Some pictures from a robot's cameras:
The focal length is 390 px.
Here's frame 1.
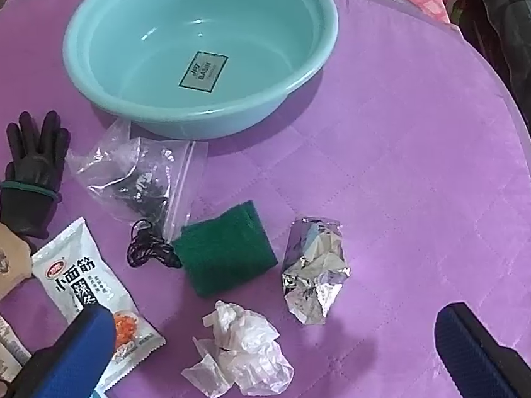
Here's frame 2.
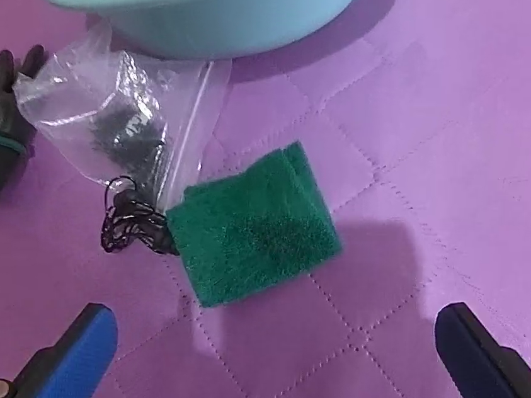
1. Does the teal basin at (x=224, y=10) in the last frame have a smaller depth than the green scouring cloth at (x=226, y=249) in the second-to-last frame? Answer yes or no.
yes
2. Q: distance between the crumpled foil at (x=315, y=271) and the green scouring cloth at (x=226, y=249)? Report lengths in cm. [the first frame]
8.4
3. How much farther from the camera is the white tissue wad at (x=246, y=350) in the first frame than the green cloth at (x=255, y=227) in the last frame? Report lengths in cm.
7.0
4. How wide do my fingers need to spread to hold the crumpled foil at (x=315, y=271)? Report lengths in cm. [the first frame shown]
5.0
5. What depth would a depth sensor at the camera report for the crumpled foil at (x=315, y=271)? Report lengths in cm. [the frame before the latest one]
27.8
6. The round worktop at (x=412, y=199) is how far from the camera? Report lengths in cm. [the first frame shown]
36.0
